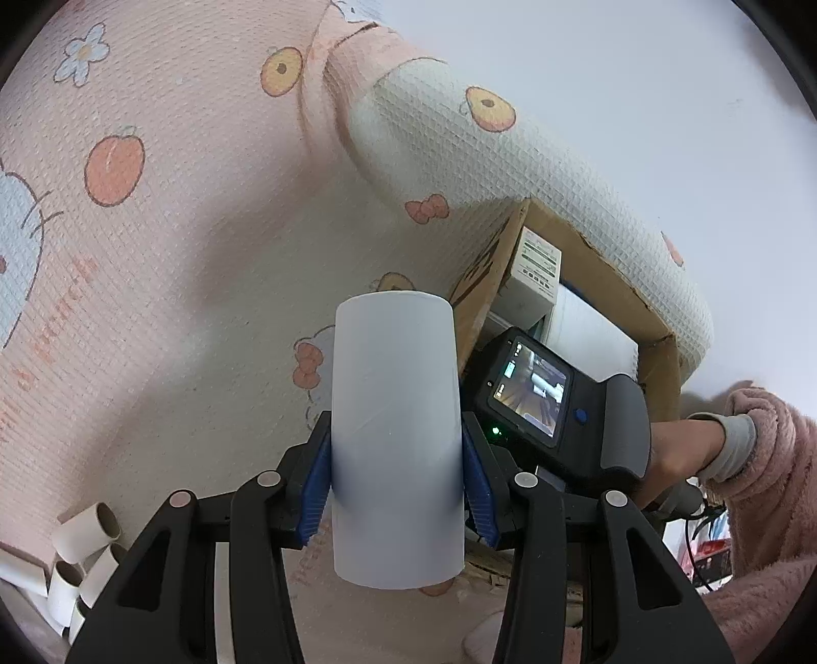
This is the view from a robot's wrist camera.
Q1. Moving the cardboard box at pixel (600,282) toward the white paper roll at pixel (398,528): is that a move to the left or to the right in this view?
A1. left

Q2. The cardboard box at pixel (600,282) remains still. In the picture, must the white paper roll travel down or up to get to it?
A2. up

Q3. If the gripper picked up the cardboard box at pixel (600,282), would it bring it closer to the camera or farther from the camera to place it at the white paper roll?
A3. closer

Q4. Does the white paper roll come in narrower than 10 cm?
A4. Yes.

